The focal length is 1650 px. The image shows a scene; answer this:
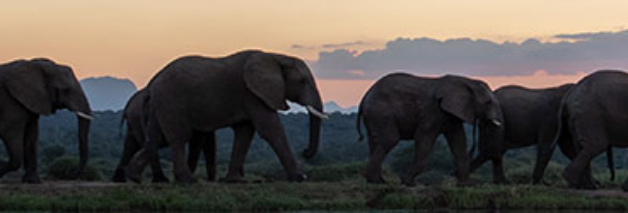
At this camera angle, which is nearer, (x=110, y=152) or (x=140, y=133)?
(x=140, y=133)

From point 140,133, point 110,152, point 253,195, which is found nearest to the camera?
point 253,195

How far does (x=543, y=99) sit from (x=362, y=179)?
3.48 metres

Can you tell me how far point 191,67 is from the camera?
2622cm

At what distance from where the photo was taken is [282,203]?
928 inches

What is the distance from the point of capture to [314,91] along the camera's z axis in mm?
26566

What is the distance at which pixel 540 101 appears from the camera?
28902 millimetres

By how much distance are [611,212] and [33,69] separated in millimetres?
9427

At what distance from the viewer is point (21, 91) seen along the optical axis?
26091 millimetres

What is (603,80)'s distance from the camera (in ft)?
86.4

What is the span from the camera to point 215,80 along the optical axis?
25.9 meters

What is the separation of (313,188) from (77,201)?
3583 mm

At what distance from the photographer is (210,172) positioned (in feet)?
92.1

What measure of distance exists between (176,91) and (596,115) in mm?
6635

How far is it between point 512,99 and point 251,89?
570 cm

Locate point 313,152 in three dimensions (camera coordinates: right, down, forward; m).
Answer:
(-0.01, 0.75, 27.08)

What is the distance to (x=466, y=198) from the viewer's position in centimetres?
2402

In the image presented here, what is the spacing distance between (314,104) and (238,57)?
144 cm

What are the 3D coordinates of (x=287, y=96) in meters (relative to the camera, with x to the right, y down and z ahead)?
(-0.42, -0.16, 26.32)

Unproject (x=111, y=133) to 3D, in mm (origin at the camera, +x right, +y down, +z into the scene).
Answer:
(-9638, 1314, 79682)

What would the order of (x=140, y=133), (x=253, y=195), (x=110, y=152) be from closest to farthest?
(x=253, y=195) → (x=140, y=133) → (x=110, y=152)

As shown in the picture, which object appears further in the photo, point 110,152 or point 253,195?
point 110,152
